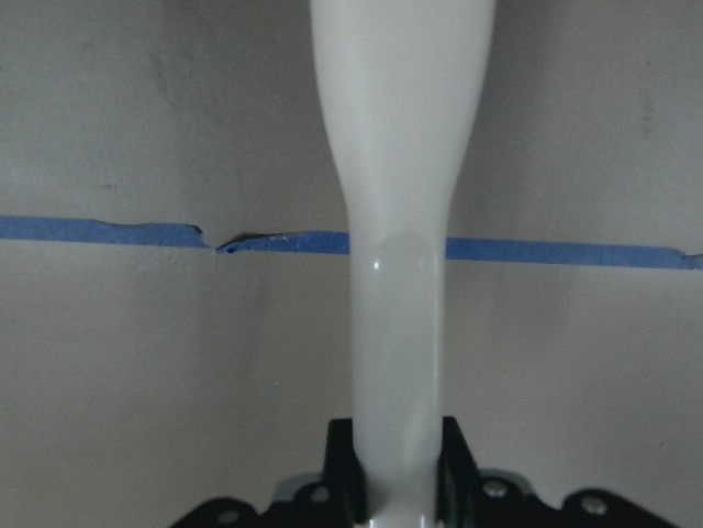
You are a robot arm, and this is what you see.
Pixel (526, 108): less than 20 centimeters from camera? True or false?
True.

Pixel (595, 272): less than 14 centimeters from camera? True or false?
False.

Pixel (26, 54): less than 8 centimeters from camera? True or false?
False.

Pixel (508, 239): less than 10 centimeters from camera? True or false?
False.

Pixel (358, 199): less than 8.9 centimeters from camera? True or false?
False.

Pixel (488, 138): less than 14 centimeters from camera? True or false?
False.

